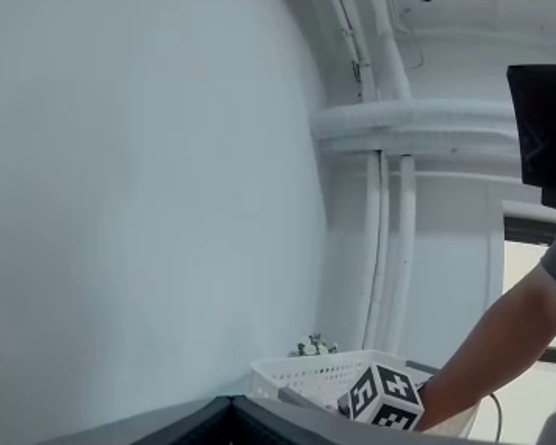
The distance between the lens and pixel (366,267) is 138.4 cm.
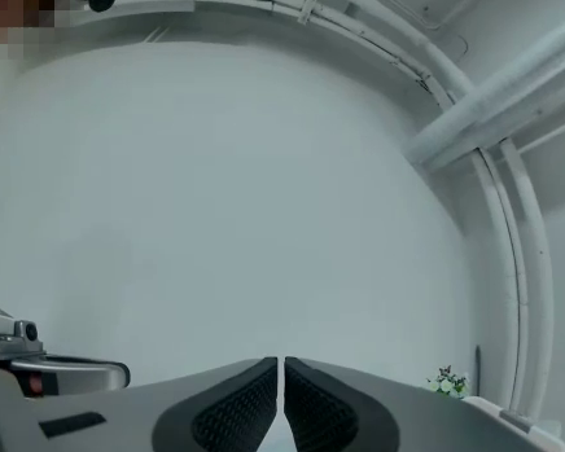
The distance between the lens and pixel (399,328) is 70.7 cm.
